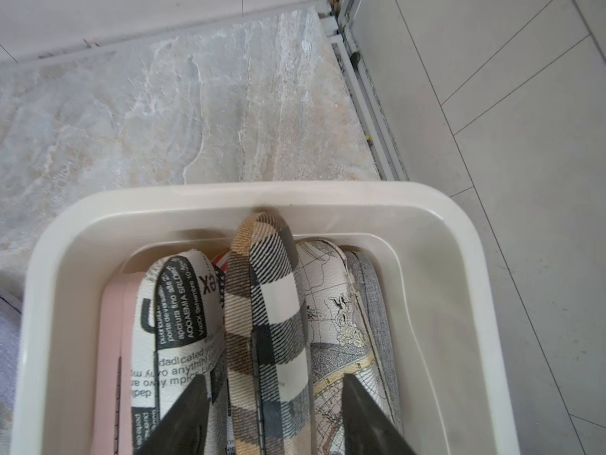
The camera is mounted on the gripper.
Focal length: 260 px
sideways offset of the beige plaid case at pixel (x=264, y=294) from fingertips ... 0.3 cm to the left.
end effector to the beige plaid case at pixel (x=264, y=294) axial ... 1.8 cm.
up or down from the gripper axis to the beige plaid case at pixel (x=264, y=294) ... Up.
